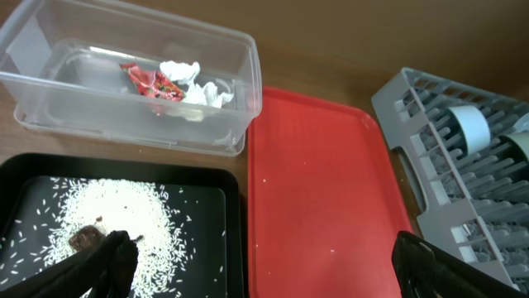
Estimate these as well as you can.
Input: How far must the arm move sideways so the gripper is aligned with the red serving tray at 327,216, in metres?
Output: right: 0.102
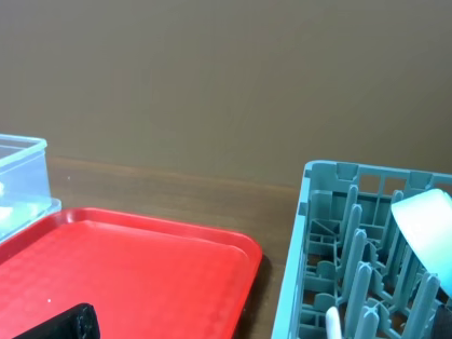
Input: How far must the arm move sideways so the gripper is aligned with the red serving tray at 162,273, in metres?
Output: left: 0.120
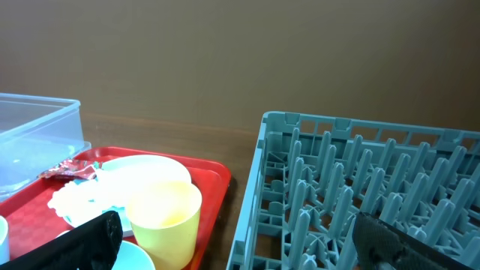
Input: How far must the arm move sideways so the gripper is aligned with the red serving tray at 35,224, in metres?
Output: left: 0.273
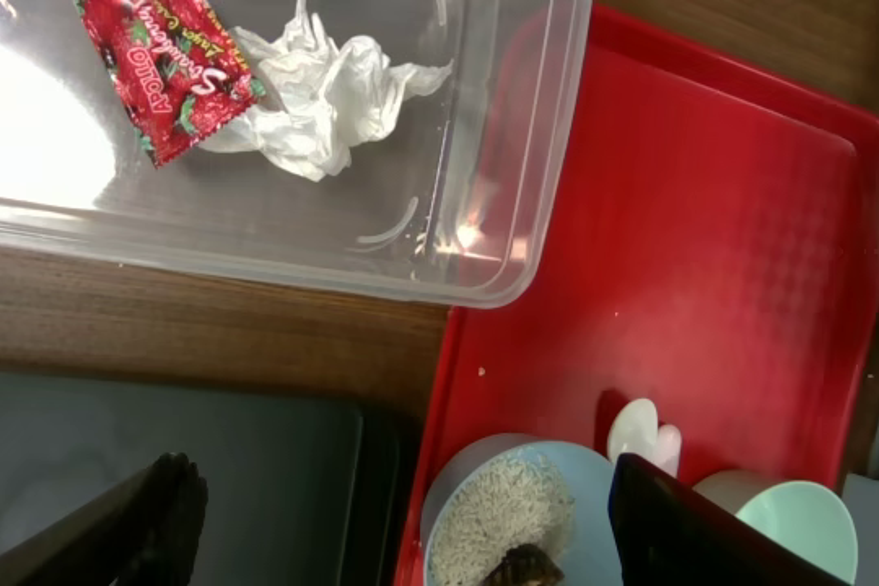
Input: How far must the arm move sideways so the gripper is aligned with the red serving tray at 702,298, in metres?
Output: right: 0.185
